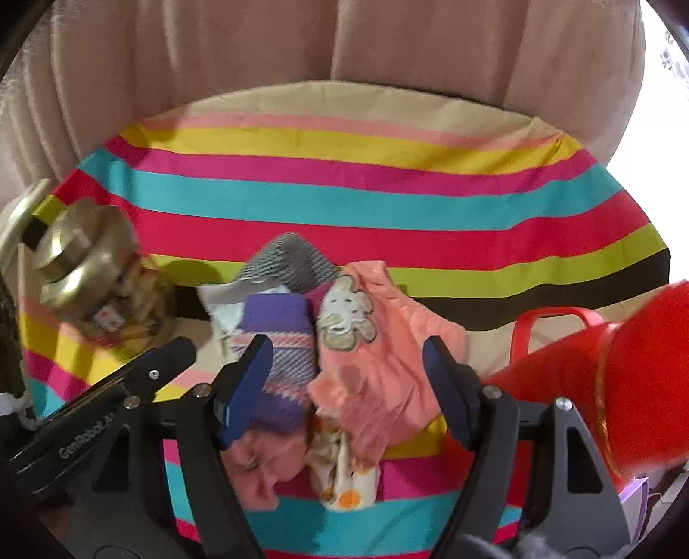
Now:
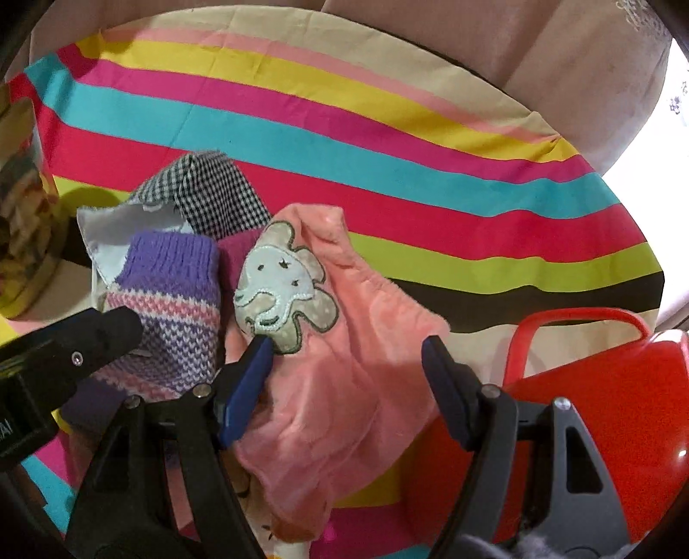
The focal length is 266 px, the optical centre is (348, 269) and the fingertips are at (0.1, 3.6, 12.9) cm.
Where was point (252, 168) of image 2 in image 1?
[314, 228]
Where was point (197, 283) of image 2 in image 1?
[293, 322]
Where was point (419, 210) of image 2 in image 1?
[447, 237]
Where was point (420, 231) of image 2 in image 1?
[449, 255]
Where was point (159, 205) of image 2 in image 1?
[264, 279]
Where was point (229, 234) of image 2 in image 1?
[312, 289]
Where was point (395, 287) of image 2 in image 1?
[424, 307]
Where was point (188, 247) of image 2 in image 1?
[285, 301]
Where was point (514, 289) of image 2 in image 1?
[530, 289]
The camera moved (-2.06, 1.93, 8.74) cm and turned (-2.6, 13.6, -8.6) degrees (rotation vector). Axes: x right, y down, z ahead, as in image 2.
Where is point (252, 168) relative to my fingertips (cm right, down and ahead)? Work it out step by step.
Match in image 1: (314, 228)
Lens distortion: too large to triangulate
Depth by eye ≈ 24.3 cm
Right of the camera ≈ -9.7 cm
Down from the camera ≈ -10.3 cm
From the fingertips = (right, down, depth) - fingertips = (-9.7, -10.3, 24.3) - (0.1, 3.6, 12.9) = (-9.8, -13.9, 11.4) cm
Between the fingers? no
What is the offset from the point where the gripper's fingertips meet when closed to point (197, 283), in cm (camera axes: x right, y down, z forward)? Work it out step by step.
Match in image 1: (293, 322)
Lens distortion: too large to triangulate
Depth by eye ≈ 11.6 cm
Right of the camera ≈ -7.5 cm
Down from the camera ≈ 0.7 cm
From the fingertips = (right, down, depth) - fingertips = (-7.5, 0.7, 11.6) - (0.1, 3.6, 12.9) = (-7.6, -2.9, -1.3) cm
Between the fingers? no
